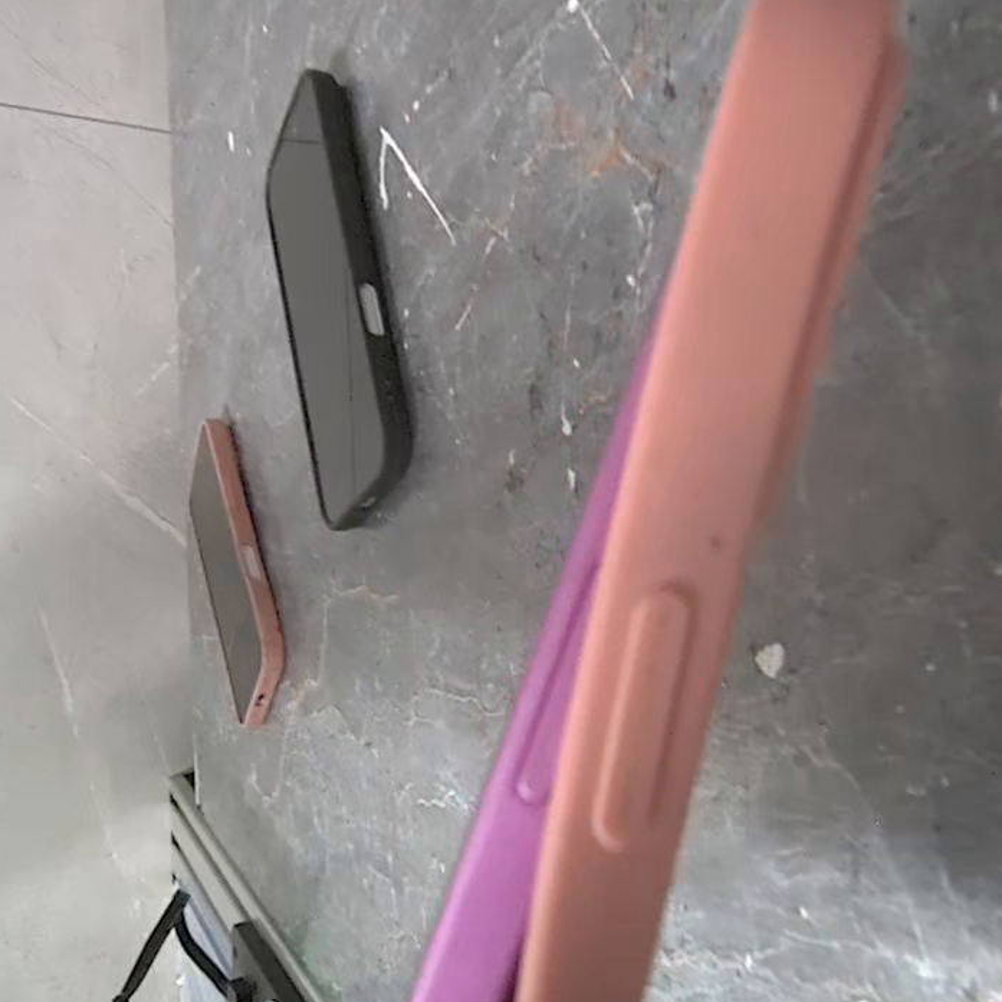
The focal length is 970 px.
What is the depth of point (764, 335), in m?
0.071
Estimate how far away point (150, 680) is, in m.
0.723
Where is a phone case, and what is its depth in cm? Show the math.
Location: (812, 86)
Edges: (592, 598), (731, 637)
Span in the image = sqrt((731 - 592)**2 + (637 - 598)**2) = 144 px
True span ~ 1.1 cm
Depth = focal length * true span / span in the image = 970 * 1.1 / 144 = 7.4 cm
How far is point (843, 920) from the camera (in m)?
0.176
